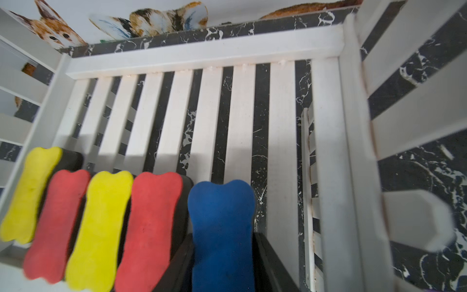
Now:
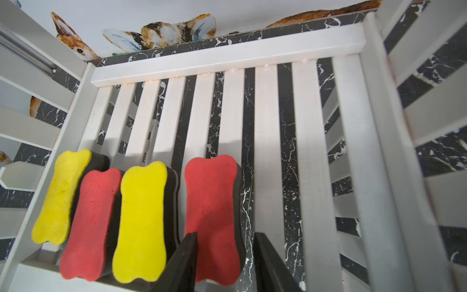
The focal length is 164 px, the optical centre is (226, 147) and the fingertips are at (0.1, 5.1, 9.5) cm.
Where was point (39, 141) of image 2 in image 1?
[8, 137]
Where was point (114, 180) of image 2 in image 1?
[82, 182]
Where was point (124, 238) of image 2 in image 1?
[81, 246]
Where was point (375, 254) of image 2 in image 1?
[332, 263]
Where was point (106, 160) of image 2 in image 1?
[79, 158]
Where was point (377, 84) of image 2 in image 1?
[350, 91]
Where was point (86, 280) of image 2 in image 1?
[48, 283]
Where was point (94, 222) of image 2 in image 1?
[59, 224]
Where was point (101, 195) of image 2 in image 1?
[67, 197]
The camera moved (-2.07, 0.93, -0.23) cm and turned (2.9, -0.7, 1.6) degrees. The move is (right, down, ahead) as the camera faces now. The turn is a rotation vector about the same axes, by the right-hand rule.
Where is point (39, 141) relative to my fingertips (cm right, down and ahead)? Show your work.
Match in image 1: (8, 137)
Lens distortion: small
Corrected for the turn = (8, 137) rotated by (-2.9, 0.7, -1.6) degrees = (14, 151)
Shift in x = 14 - 39 = -25 px
Pixels from centre = 14 - 226 = -212 px
Depth = (focal length * move right - pixels from centre * move ahead) / shift = (164 * (-2.07) - (-212) * (-0.23)) / (-25) = (-339.48 - 48.76) / (-25) = -388.24 / (-25) = 15.5 cm
Right of the camera = (x - centre x) * depth / focal length = (39 - 226) * 15.5 / 164 = -17.7 cm
Down from the camera = (y - centre y) * depth / focal length = (141 - 147) * 15.5 / 164 = -0.6 cm
Offset = (right, down, depth) - fingertips = (-17.7, -0.6, 15.5) - (0.1, 5.1, 9.5) = (-17.8, -5.7, 6.0) cm
Would the fingertips close on that exact spot? no
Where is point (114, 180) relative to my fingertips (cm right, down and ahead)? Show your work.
Match in image 1: (82, 182)
Lens distortion: small
Corrected for the turn = (82, 182) rotated by (-2.9, 0.7, -1.6) degrees = (85, 194)
Shift in x = 85 - 114 = -29 px
Pixels from centre = 85 - 226 = -141 px
Depth = (focal length * move right - pixels from centre * move ahead) / shift = (164 * (-2.07) - (-141) * (-0.23)) / (-29) = (-339.48 - 32.43) / (-29) = -371.91 / (-29) = 12.8 cm
Right of the camera ≈ -8.7 cm
Down from the camera ≈ 2.3 cm
Offset = (right, down, depth) - fingertips = (-8.7, 2.3, 12.8) - (0.1, 5.1, 9.5) = (-8.8, -2.8, 3.3) cm
Would the fingertips close on that exact spot? no
